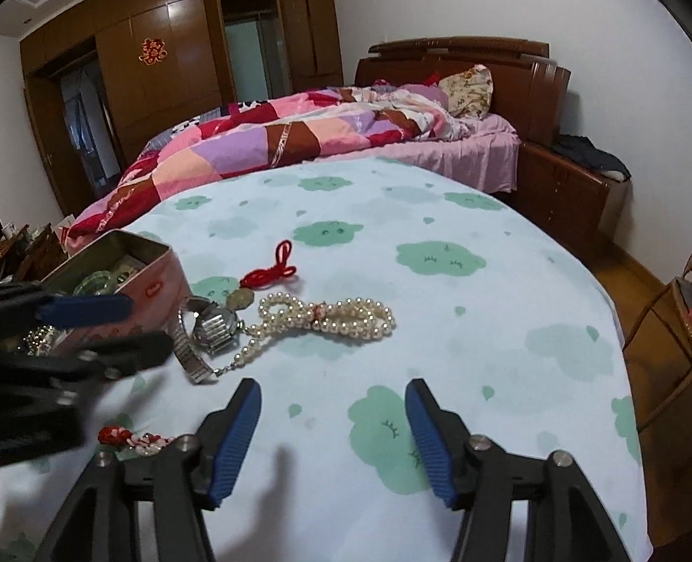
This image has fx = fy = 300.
Prompt: What's the additional depth of the patchwork quilt at x=290, y=136 compared with the red tassel pendant at x=128, y=437? In centimetres, please. Just the number.
Response: 82.2

Prompt: What's the additional depth of the surface at x=473, y=181 compared with the metal watch at x=214, y=329? In centimetres, please. Just the number.
Response: 102.5

Prompt: Seen from the camera, which is farther off, the round table at x=486, y=317 or the surface at x=121, y=148?
Response: surface at x=121, y=148

Prompt: Compute the norm of the vector from the surface at x=473, y=181 to the patchwork quilt at x=290, y=136. In centimetres, please. Just the number.
Response: 79.9

Prompt: Check: the pink tin box at x=153, y=288 nearer than 30 cm to camera? True or false?
Response: true

Prompt: How far away does the surface at x=353, y=472 sit from the point where this was shot? In centimetres, please. Just the number.
Response: 11.3

Prompt: Taking the surface at x=483, y=328 as the closer one, how much farther is the surface at x=553, y=192? In centimetres, please. Just the number.
Response: 97.0

